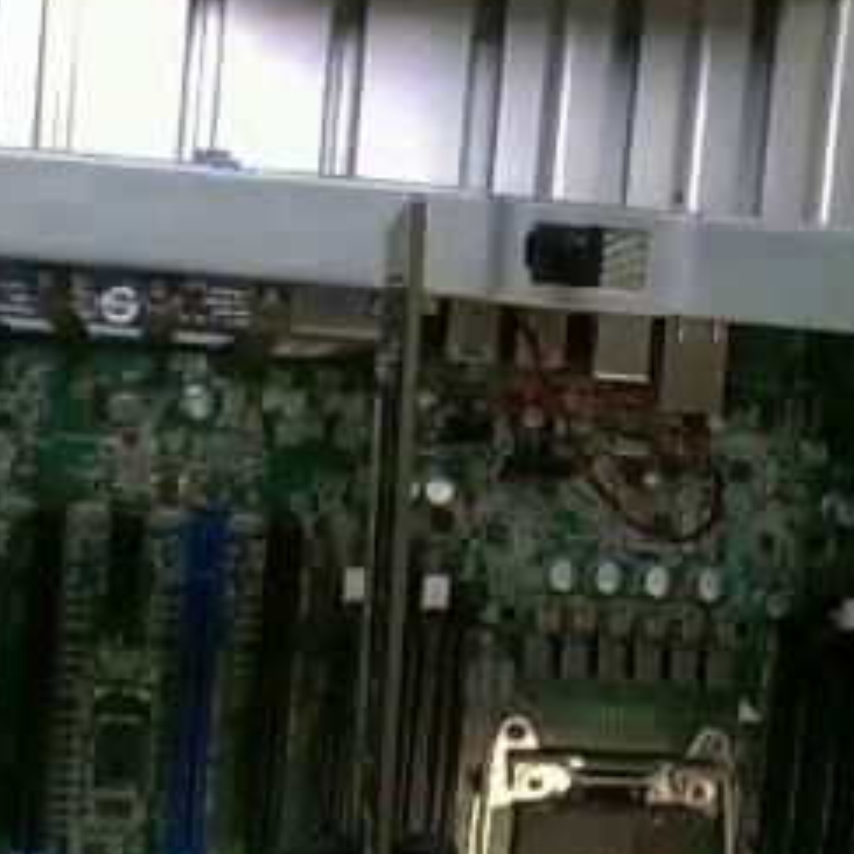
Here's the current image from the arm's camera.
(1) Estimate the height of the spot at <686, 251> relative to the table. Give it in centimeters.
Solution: Its height is 16.2 centimeters.
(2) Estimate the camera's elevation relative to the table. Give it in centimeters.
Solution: The camera is at 37.4 centimeters.
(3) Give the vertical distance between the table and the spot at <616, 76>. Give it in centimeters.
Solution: Its height is 0.0 centimeters.
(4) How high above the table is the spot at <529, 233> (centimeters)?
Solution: It's 16.2 centimeters up.
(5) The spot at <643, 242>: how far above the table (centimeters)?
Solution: Its height is 16.2 centimeters.
